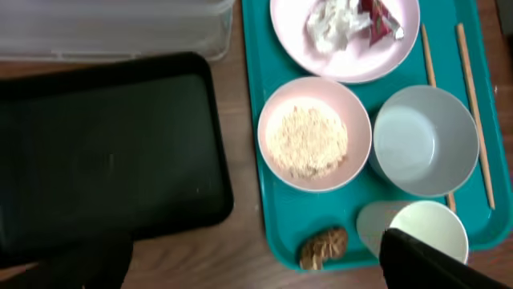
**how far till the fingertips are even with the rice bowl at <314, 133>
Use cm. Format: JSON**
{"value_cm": 20.6}

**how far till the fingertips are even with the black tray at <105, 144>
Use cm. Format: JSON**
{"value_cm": 19.6}

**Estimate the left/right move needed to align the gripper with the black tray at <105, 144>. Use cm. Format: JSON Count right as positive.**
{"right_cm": -17.4}

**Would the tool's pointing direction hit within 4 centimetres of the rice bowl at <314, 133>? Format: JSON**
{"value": false}

